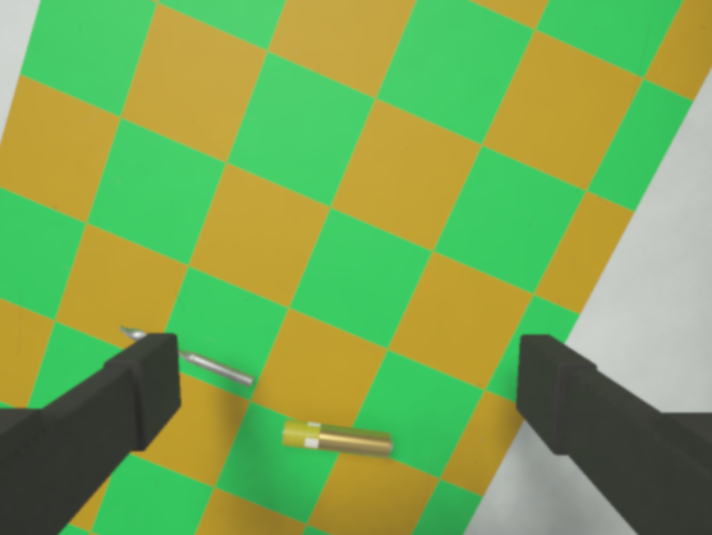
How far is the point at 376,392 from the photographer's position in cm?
20.3

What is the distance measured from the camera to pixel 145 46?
0.183 m

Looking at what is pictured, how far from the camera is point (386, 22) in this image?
18.2cm

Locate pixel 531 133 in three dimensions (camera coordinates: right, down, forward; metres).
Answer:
(0.066, -0.050, 0.188)

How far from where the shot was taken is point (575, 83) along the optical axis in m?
0.186

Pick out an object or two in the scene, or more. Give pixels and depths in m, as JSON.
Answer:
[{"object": "battery", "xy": [336, 439], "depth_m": 0.195}]

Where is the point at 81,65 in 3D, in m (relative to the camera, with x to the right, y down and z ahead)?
(-0.105, -0.077, 0.183)

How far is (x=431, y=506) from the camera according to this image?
0.210m

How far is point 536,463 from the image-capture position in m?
0.209

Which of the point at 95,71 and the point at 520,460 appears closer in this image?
the point at 95,71

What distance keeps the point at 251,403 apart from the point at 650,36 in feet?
0.681

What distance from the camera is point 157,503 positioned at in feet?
0.688

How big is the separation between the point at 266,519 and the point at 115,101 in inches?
7.27

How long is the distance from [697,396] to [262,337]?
181 millimetres

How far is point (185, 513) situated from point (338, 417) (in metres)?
0.082

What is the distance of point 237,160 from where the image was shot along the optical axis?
0.189 meters
